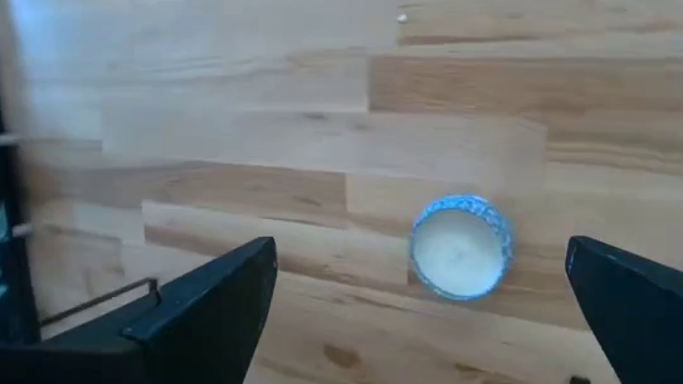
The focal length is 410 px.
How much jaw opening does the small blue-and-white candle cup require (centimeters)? About 6.3 centimetres.
